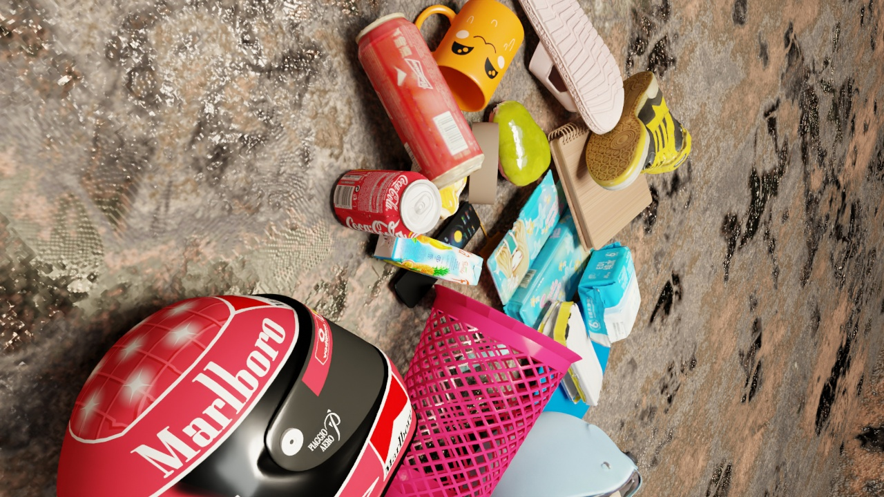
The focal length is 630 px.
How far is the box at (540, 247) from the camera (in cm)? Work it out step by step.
Endpoints: (551, 171), (532, 326)
True size ≈ 21.1 cm
Size in pixels = √((551 − 532)² + (326 − 171)²) = 156 px
Depth = focal length × true size / size in pixels = 630 × 21.1 / 156 = 85.2 cm
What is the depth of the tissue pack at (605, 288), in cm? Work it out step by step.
Endpoints: (600, 248), (620, 340)
True size ≈ 13.0 cm
Size in pixels = √((620 − 600)² + (340 − 248)²) = 94 px
Depth = focal length × true size / size in pixels = 630 × 13.0 / 94 = 87.1 cm
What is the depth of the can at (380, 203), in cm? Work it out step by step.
Endpoints: (332, 202), (441, 207)
True size ≈ 10.8 cm
Size in pixels = √((441 − 332)² + (207 − 202)²) = 109 px
Depth = focal length × true size / size in pixels = 630 × 10.8 / 109 = 62.4 cm
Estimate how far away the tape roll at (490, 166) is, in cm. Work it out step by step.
Endpoints: (486, 122), (481, 204)
True size ≈ 9.5 cm
Size in pixels = √((486 − 481)² + (204 − 122)²) = 82 px
Depth = focal length × true size / size in pixels = 630 × 9.5 / 82 = 73.0 cm
